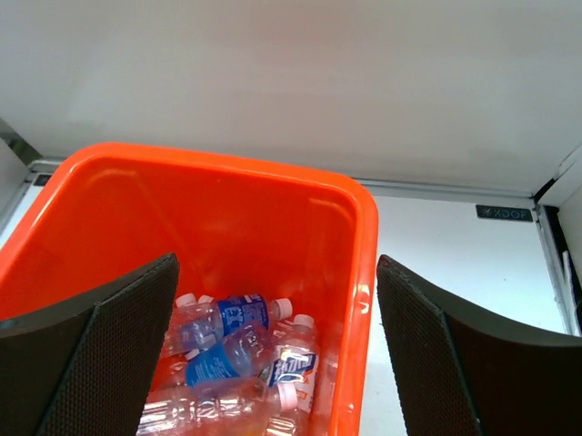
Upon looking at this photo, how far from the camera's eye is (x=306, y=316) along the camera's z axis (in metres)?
0.528

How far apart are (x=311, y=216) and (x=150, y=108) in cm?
48.4

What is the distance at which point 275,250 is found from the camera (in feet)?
1.407

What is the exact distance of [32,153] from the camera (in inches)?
33.55

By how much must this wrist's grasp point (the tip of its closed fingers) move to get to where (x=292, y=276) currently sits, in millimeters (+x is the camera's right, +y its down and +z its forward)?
(8, 55, 329)

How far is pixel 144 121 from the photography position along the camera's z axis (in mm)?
706

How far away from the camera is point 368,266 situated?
0.272m

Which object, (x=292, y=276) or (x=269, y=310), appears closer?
(x=292, y=276)

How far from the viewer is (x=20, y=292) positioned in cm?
29.3

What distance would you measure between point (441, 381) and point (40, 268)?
338 millimetres

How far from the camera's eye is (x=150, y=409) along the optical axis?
416mm

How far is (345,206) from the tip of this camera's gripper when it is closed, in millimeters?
174

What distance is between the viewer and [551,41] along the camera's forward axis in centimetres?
47.1

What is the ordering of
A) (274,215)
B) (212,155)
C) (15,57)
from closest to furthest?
(212,155) → (274,215) → (15,57)

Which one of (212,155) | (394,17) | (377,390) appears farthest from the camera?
(377,390)

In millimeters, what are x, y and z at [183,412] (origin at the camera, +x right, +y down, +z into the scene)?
(-123, 216, 401)

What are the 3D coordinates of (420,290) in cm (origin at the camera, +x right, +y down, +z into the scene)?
(3.8, 2.0, 10.5)

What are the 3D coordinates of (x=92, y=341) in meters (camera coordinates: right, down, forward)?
(-0.048, 0.029, 0.085)

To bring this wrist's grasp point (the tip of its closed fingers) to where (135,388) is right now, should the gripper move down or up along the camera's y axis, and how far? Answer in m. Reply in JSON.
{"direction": "down", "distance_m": 0.035}

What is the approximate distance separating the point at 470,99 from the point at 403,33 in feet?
0.545

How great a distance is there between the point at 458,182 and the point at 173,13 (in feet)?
2.008

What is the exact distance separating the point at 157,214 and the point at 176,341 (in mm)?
219

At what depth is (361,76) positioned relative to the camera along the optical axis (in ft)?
1.820

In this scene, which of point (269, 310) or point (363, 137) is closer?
point (269, 310)

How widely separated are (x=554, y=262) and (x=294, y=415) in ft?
1.879

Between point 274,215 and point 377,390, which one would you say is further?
point 377,390

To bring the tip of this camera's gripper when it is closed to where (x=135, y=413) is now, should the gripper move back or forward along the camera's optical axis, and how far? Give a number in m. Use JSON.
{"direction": "back", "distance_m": 0.040}
